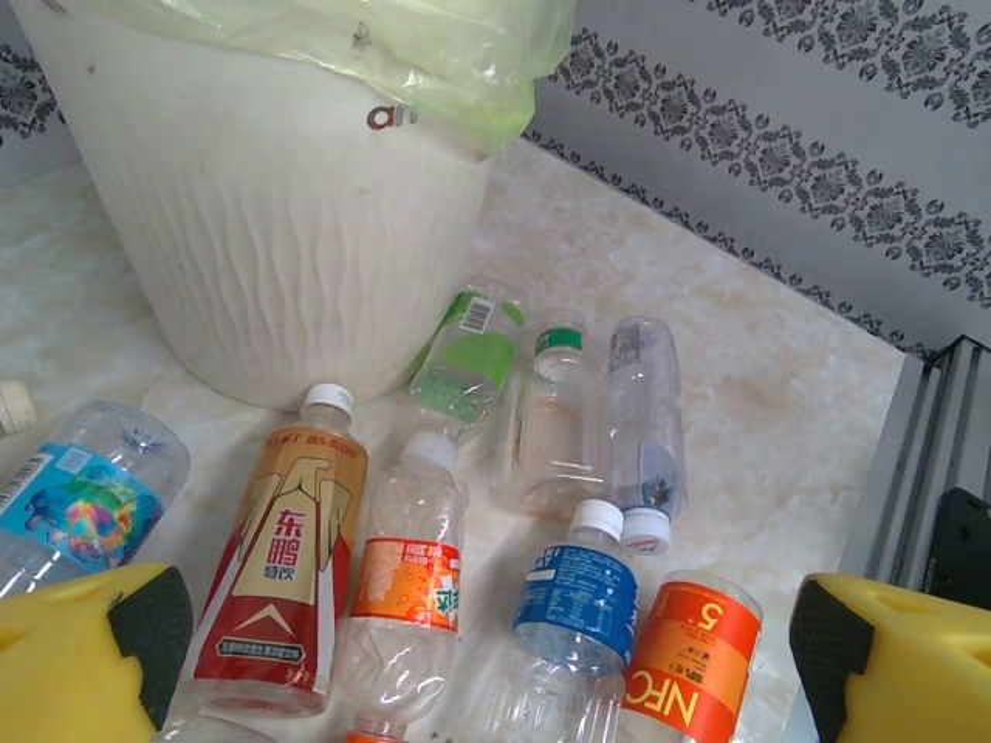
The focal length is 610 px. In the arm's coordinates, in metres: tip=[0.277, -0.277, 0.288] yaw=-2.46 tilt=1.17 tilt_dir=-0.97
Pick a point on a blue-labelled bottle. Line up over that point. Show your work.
Blue-labelled bottle: at (573, 612)
Where the gripper would land: below the picture
Offset right in the picture ≈ 0.084 m
Offset up in the picture ≈ 0.076 m
Picture right, in the arm's axes = (cos(yaw), sin(yaw)) = (cos(-2.46), sin(-2.46)) = (-0.777, -0.630)
Picture up, in the arm's axes = (-sin(yaw), cos(yaw)) = (0.630, -0.777)
Move = offset right × picture right + offset up × picture up = 0.084 × (-0.777, -0.630) + 0.076 × (0.630, -0.777) = (-0.017, -0.112) m
Goal = tip + move = (0.277, -0.277) + (-0.017, -0.112) = (0.260, -0.389) m
Length of the move = √((-0.017)² + (-0.112)²) = 0.113 m
Lined up before the move (within 0.02 m)? 0.113 ≥ 0.02, so no
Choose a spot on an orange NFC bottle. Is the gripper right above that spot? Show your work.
Orange NFC bottle: at (689, 650)
Where the gripper would land: below the picture
Offset right in the picture ≈ 0.146 m
Offset up in the picture ≈ 0.062 m
Picture right, in the arm's axes = (cos(yaw), sin(yaw)) = (cos(-2.46), sin(-2.46)) = (-0.777, -0.630)
Picture up, in the arm's axes = (-sin(yaw), cos(yaw)) = (0.630, -0.777)
Move = offset right × picture right + offset up × picture up = 0.146 × (-0.777, -0.630) + 0.062 × (0.630, -0.777) = (-0.074, -0.140) m
Goal = tip + move = (0.277, -0.277) + (-0.074, -0.140) = (0.203, -0.417) m
Length of the move = √((-0.074)² + (-0.140)²) = 0.158 m
Lined up (within 0.02 m)? 0.158 ≥ 0.02, so no
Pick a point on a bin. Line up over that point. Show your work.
Bin: at (279, 202)
Where the gripper would land: below the picture
Offset right in the picture ≈ -0.084 m
Offset up in the picture ≈ 0.210 m
Picture right, in the arm's axes = (cos(yaw), sin(yaw)) = (cos(-2.46), sin(-2.46)) = (-0.777, -0.630)
Picture up, in the arm's axes = (-sin(yaw), cos(yaw)) = (0.630, -0.777)
Move = offset right × picture right + offset up × picture up = -0.084 × (-0.777, -0.630) + 0.210 × (0.630, -0.777) = (0.198, -0.110) m
Goal = tip + move = (0.277, -0.277) + (0.198, -0.110) = (0.475, -0.387) m
Length of the move = √(0.198² + (-0.110)²) = 0.227 m
Lined up before the move (within 0.02 m)? 0.227 ≥ 0.02, so no
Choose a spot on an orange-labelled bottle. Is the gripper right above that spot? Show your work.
Orange-labelled bottle: at (408, 581)
Where the gripper would land: below the picture
Offset right in the picture ≈ -0.001 m
Offset up in the picture ≈ 0.088 m
Picture right, in the arm's axes = (cos(yaw), sin(yaw)) = (cos(-2.46), sin(-2.46)) = (-0.777, -0.630)
Picture up, in the arm's axes = (-sin(yaw), cos(yaw)) = (0.630, -0.777)
Move = offset right × picture right + offset up × picture up = -0.001 × (-0.777, -0.630) + 0.088 × (0.630, -0.777) = (0.056, -0.068) m
Goal = tip + move = (0.277, -0.277) + (0.056, -0.068) = (0.333, -0.345) m
Length of the move = √(0.056² + (-0.068)²) = 0.088 m
Lined up (within 0.02 m)? 0.088 ≥ 0.02, so no
